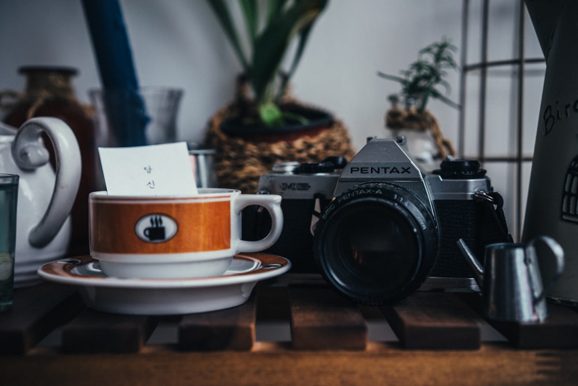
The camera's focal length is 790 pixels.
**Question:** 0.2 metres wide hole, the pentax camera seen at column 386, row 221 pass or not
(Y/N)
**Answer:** Y

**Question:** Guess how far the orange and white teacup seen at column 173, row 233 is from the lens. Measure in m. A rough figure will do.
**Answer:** 0.42 metres

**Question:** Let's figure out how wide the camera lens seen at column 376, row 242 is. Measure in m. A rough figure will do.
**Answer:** 0.07 metres

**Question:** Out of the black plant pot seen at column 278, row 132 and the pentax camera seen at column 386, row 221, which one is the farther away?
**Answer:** The black plant pot

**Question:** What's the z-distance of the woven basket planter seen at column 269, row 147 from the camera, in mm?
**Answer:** 634 millimetres

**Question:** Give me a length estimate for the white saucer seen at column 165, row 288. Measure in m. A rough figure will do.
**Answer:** 0.13 metres

